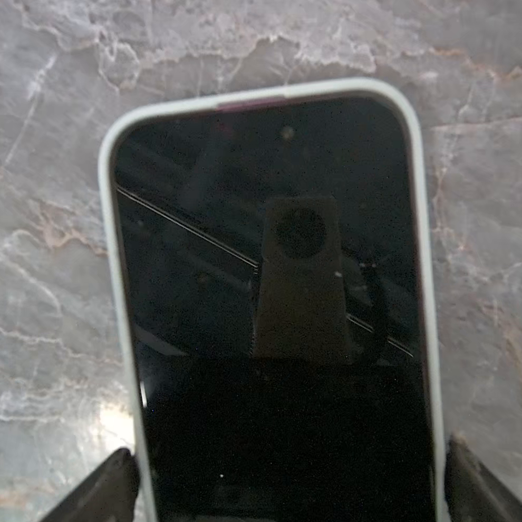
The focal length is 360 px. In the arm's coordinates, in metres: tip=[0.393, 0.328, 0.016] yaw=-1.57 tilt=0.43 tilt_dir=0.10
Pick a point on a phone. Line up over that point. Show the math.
Phone: pixel (265, 203)
Where the gripper would land: (283, 470)
Offset right in the image ≈ -0.005 m
Offset up in the image ≈ 0.066 m
Image right, in the arm's axes = (cos(yaw), sin(yaw)) = (cos(-1.57), sin(-1.57)) = (0.001, -1.000)
Image up, in the arm's axes = (-sin(yaw), cos(yaw)) = (1.000, 0.001)
Move = offset right × image right + offset up × image up = -0.005 × (0.001, -1.000) + 0.066 × (1.000, 0.001) = (0.066, 0.005) m
Target = tip + move = (0.393, 0.328) + (0.066, 0.005) = (0.459, 0.333) m
Distance to move = √(0.066² + 0.005²) = 0.066 m
Lined up before moving (within 0.02 m)? 0.066 ≥ 0.02, so no
